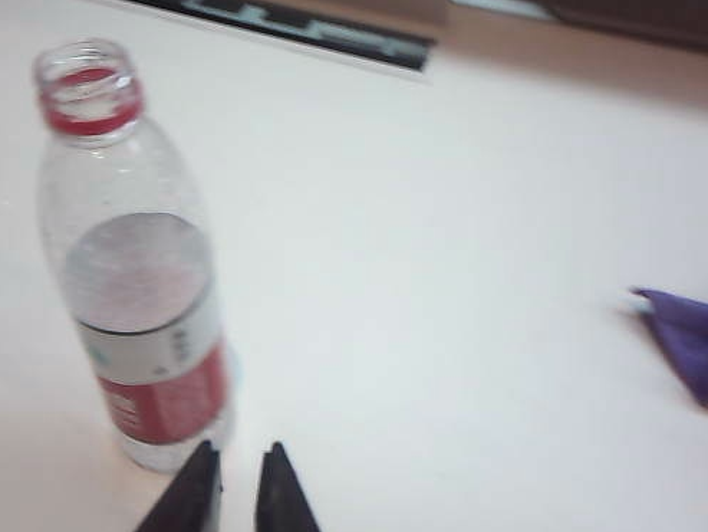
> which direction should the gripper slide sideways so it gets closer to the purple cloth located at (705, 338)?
Right.
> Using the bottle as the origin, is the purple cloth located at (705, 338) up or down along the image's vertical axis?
Down.
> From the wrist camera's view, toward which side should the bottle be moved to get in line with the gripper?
Right.
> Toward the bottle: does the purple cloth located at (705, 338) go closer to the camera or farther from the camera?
Closer.
